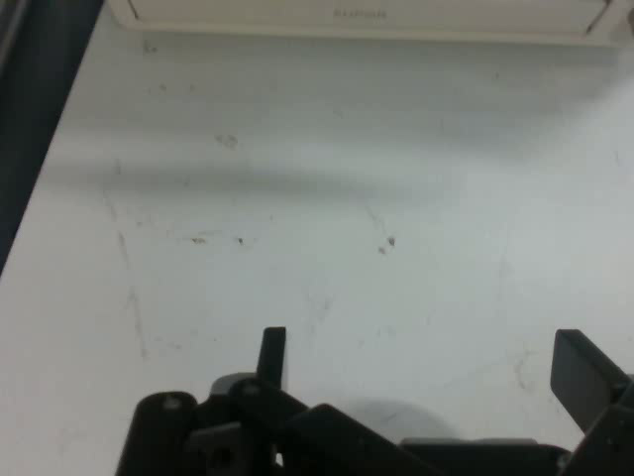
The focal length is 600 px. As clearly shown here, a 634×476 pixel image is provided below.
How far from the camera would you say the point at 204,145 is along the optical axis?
1.770 ft

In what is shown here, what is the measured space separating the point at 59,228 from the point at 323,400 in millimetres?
267

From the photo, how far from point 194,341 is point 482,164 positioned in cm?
29.1

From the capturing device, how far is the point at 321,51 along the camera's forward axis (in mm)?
568

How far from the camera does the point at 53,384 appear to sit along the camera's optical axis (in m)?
0.479

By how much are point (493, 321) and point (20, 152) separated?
0.558 metres

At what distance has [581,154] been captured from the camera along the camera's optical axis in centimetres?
53.3

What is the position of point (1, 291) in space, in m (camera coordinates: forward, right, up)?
(0.502, -0.262, -0.045)

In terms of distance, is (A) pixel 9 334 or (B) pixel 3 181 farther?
(B) pixel 3 181

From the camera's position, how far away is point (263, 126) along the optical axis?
0.544 metres

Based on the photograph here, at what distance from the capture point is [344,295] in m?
0.497

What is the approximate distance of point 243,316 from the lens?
0.492m

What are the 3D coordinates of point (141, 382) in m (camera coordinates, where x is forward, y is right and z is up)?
(0.478, -0.140, -0.115)

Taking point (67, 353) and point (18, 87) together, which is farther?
point (18, 87)

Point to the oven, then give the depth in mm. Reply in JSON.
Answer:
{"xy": [368, 15], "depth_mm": 509}

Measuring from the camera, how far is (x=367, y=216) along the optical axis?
51.8cm

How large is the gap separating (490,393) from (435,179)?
0.184 meters
